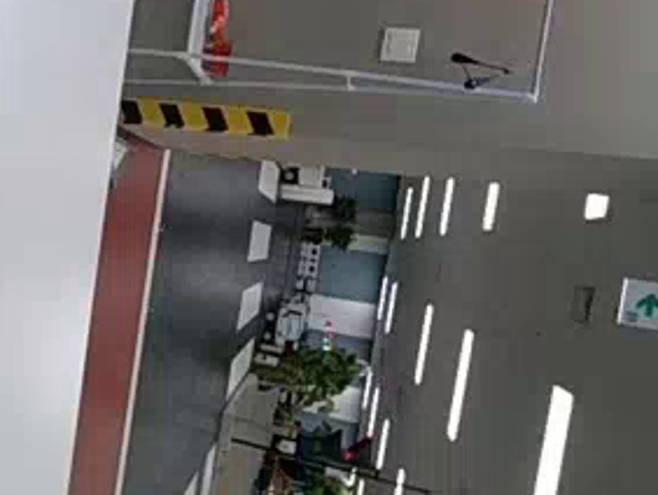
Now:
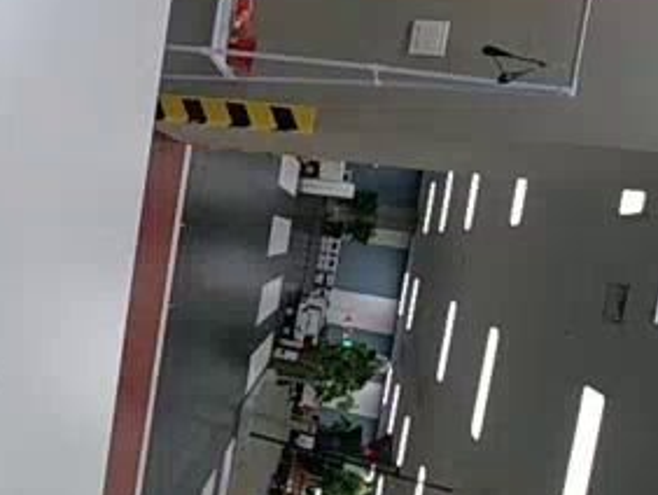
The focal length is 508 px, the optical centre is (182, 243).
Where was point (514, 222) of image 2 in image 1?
[487, 228]
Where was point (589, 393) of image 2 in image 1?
[558, 392]
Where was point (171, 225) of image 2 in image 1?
[149, 230]
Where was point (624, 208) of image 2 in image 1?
[588, 213]
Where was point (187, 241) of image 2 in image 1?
[167, 246]
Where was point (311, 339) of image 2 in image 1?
[292, 344]
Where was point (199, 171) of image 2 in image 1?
[178, 176]
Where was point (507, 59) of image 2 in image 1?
[474, 66]
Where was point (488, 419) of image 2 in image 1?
[464, 420]
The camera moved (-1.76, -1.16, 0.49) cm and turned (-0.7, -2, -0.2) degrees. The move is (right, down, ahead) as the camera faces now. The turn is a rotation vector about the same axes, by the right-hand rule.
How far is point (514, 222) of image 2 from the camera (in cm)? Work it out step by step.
In image 1: (487, 228)
Lens distortion: small
With the camera's turn undone = (487, 228) rotated by (0.7, 2, 0.2) degrees = (512, 223)
Parallax in x = 512 - 514 = -2 px, too small to triangulate
Estimated depth: about 557.5 cm
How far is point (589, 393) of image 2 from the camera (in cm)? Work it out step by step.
In image 1: (558, 392)
Lens distortion: small
With the camera's turn undone = (558, 392) rotated by (0.7, 2, 0.2) degrees = (584, 391)
Parallax in x = 584 - 589 = -5 px, too small to triangulate
Estimated depth: about 328.8 cm
